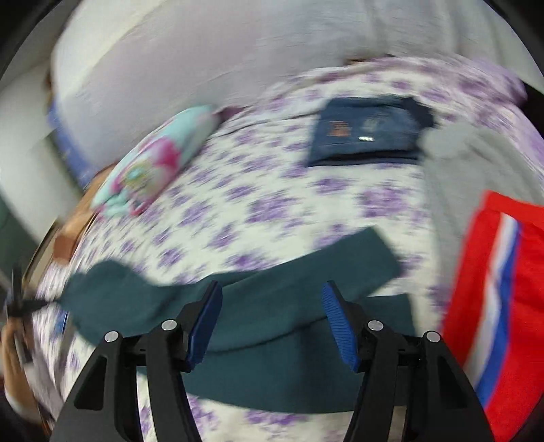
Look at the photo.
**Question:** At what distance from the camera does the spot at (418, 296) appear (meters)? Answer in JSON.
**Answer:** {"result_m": 0.153}

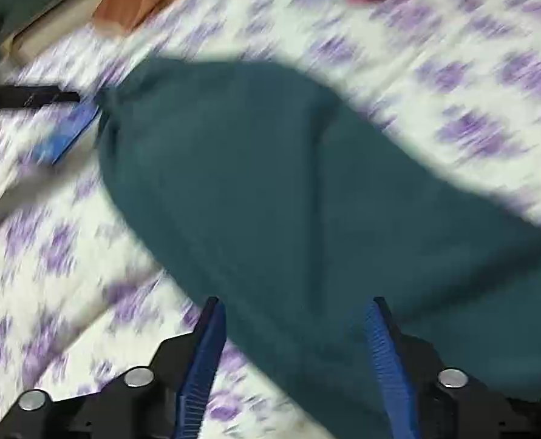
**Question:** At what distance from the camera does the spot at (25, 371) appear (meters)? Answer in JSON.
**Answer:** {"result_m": 0.220}

